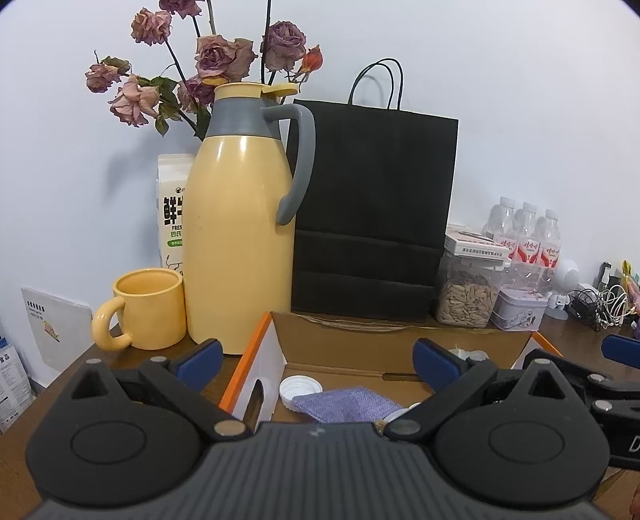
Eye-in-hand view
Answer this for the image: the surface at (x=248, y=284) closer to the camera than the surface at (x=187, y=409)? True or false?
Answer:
False.
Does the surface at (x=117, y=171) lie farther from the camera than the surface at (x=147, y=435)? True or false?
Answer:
True.
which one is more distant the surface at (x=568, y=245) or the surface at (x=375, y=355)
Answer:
surface at (x=568, y=245)
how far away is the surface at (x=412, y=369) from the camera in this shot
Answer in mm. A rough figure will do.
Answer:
323
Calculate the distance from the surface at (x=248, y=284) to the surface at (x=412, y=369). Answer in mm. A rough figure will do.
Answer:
211
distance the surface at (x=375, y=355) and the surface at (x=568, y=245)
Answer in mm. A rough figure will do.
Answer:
595
